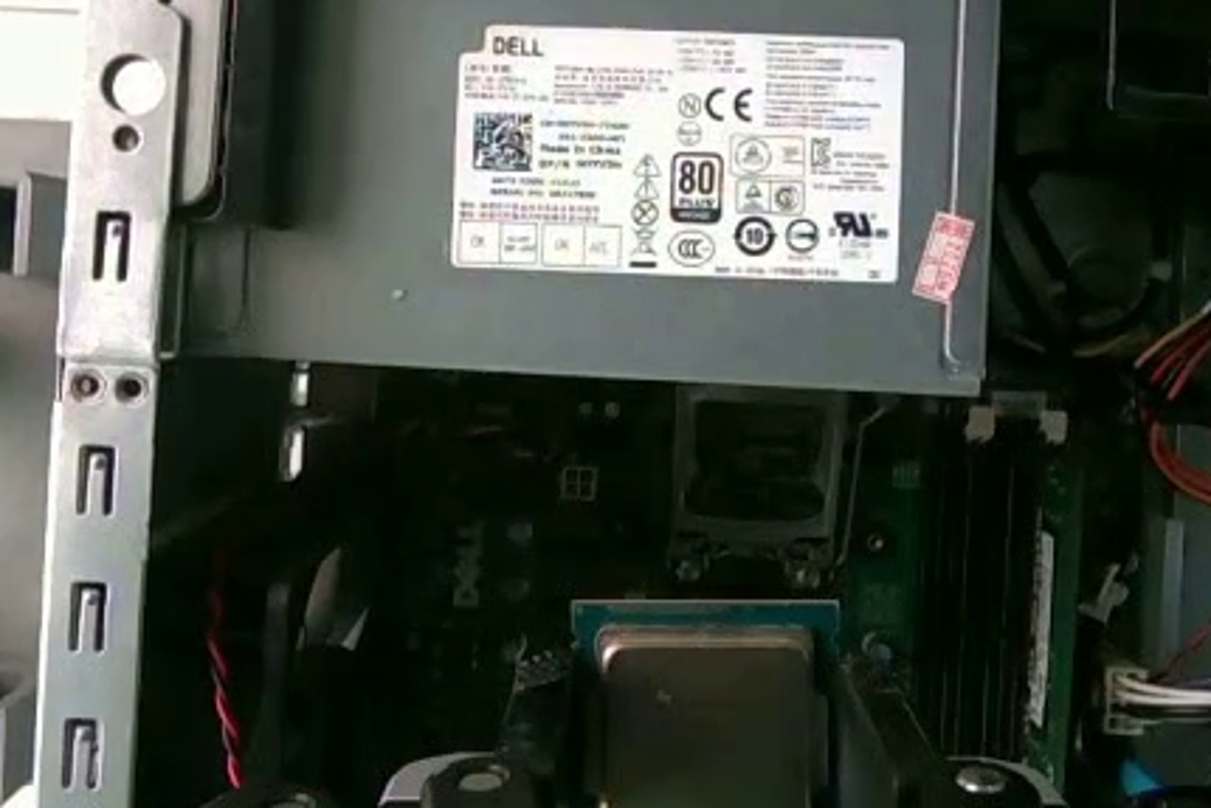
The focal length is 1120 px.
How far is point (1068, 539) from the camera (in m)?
0.302
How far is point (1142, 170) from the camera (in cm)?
34.6
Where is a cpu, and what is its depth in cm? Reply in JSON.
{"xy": [708, 730], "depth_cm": 15.2}
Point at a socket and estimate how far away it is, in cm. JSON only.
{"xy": [764, 465], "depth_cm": 32.2}
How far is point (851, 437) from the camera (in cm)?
33.1
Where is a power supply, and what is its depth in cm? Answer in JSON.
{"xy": [620, 173], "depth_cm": 19.5}
